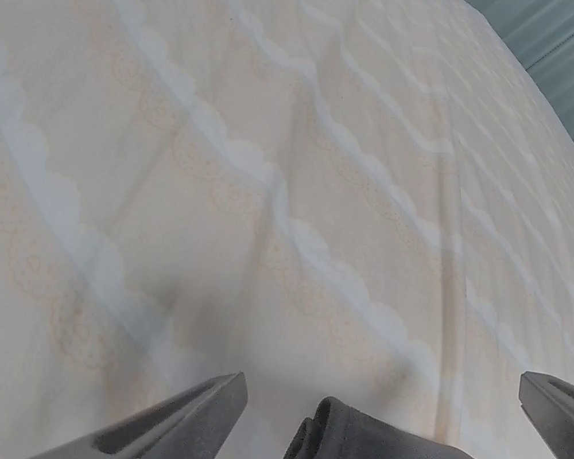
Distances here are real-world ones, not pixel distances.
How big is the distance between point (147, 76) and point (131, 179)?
0.192 ft

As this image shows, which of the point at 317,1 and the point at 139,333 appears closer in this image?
the point at 139,333

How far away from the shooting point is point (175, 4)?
16.1cm

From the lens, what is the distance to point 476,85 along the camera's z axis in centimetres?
35.5

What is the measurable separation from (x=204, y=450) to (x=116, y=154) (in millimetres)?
113

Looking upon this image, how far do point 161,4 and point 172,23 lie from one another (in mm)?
18

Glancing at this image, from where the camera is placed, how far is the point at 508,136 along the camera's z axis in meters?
0.328

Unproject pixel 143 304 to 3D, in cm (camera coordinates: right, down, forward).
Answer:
(-5.2, 2.6, 10.5)

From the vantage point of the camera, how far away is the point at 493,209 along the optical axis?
0.741ft

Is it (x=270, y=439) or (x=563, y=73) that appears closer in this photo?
(x=270, y=439)

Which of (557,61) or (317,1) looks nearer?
(317,1)

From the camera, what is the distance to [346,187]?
16.7 centimetres

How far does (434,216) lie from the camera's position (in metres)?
0.188

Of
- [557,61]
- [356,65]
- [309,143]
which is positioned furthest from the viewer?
[557,61]

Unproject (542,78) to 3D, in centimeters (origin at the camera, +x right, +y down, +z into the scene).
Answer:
(106.5, -69.7, 89.3)

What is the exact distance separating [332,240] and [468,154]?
7.72 inches

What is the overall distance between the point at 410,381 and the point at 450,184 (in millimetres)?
149

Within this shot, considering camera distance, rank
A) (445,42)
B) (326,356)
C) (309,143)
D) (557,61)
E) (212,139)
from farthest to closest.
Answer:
(557,61)
(445,42)
(309,143)
(212,139)
(326,356)

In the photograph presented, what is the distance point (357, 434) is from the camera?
99 mm

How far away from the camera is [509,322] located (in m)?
0.176

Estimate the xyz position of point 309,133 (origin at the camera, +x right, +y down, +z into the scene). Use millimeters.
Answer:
(11, -56, 171)

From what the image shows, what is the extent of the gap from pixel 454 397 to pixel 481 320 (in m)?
0.063

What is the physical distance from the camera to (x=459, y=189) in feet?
0.671
